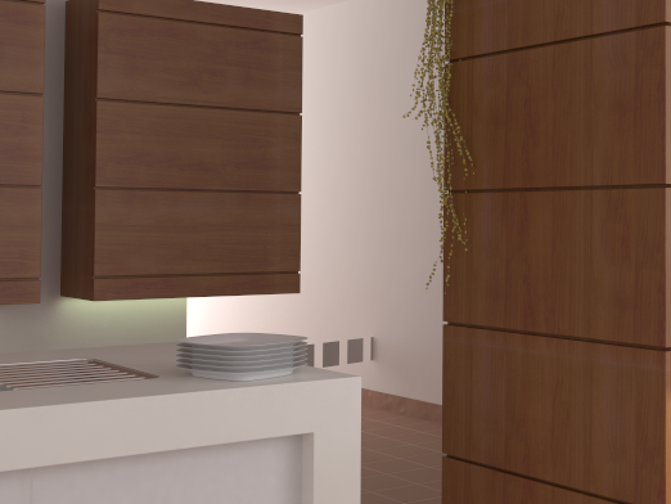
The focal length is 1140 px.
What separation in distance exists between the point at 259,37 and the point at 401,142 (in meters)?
1.97

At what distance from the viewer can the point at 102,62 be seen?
4459 mm

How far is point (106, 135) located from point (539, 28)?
2.00 m

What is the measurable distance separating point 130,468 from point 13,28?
2.62m

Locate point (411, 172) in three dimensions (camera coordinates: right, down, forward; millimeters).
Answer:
(441, -456, 6551)

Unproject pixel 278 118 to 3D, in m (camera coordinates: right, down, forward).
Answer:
(-0.24, -0.57, 4.87)

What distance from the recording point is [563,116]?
9.92 feet

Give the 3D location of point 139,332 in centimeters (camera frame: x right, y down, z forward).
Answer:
(-82, 33, 497)

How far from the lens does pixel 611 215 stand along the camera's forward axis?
2.88 m

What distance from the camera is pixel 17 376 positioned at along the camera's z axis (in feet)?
7.86

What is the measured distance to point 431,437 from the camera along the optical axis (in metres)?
5.91

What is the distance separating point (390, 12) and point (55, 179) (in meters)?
2.69

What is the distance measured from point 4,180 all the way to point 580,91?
2.27 metres

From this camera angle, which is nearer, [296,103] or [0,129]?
[0,129]

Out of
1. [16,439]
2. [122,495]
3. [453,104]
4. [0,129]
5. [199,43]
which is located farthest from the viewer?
[199,43]

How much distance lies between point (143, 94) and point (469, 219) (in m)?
1.72

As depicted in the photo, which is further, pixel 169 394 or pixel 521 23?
pixel 521 23

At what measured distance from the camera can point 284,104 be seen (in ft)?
16.0

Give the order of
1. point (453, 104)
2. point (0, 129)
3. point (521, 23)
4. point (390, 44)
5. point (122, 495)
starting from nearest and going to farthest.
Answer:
point (122, 495) → point (521, 23) → point (453, 104) → point (0, 129) → point (390, 44)

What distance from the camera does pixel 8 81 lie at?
4.28 metres

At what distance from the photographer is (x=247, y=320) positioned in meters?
8.26

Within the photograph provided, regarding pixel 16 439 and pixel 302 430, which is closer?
pixel 16 439

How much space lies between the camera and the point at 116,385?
2210 mm
